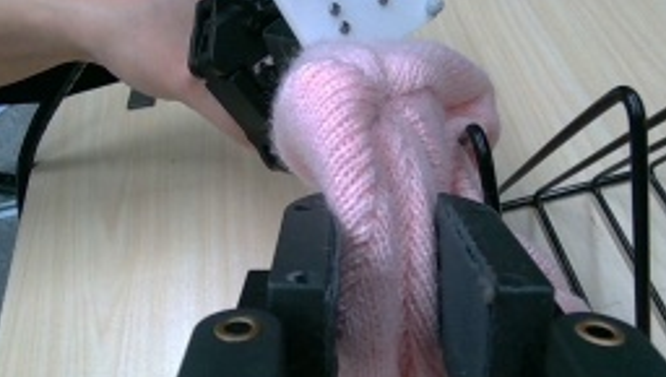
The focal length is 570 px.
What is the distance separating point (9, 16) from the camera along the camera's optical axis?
0.275 m

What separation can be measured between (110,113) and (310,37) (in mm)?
284

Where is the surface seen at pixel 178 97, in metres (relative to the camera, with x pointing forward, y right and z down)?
(0.273, -0.074, -0.044)

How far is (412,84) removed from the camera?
0.132m

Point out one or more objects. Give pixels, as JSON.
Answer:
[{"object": "bunched cloth", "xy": [383, 133]}]

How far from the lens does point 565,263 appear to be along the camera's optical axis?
11.22 inches

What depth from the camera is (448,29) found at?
41.3 centimetres

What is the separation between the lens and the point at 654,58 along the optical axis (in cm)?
35.9

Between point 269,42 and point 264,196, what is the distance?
0.472 feet

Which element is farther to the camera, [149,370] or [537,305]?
[149,370]

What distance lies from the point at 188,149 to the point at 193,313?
126 millimetres

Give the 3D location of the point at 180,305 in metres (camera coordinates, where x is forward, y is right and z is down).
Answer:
(0.316, -0.085, 0.066)

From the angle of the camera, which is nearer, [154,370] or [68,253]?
[154,370]

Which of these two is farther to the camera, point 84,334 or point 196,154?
point 196,154

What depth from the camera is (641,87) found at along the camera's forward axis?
1.141 ft

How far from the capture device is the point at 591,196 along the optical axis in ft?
1.005

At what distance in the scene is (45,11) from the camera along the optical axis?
0.894ft

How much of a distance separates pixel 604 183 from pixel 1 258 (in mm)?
1344
